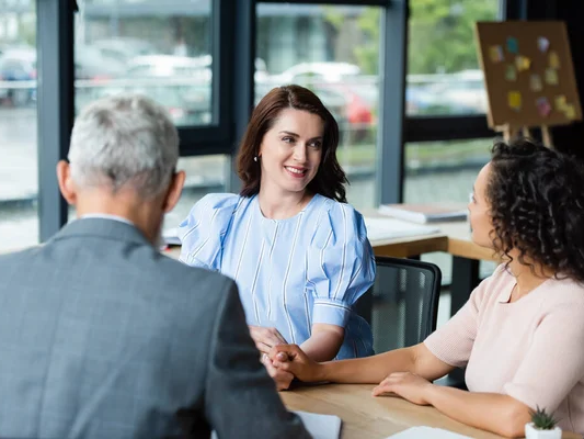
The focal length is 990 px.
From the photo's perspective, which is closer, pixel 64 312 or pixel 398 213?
pixel 64 312

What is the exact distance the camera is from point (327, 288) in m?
2.55

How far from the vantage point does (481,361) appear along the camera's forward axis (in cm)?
202

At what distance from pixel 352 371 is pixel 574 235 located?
557 mm

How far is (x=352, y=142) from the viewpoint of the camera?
5370 millimetres

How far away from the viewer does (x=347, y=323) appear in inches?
104

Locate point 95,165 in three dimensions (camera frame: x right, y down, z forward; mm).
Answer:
(-276, -76, 1398)

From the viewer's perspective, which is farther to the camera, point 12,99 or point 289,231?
point 12,99

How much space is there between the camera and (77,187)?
1.43m

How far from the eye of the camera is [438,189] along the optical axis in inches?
234

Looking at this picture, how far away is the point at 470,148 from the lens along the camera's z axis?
5.99m

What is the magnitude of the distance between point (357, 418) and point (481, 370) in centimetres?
30

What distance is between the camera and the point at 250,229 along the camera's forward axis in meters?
2.74

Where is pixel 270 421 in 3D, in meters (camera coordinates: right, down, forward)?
(-0.03, 0.28, 1.39)

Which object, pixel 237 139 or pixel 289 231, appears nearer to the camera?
pixel 289 231

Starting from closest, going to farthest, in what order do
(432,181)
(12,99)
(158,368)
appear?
(158,368) < (12,99) < (432,181)

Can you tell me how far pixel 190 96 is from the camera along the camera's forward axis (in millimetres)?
4654

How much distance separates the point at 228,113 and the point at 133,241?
3392 millimetres

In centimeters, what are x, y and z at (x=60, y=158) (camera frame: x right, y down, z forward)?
(-95, -25, 409)

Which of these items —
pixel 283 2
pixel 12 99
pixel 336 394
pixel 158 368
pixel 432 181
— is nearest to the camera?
pixel 158 368

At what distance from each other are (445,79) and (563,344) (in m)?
4.05

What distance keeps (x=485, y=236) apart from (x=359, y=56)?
3.43 m

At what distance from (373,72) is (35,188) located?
6.63 ft
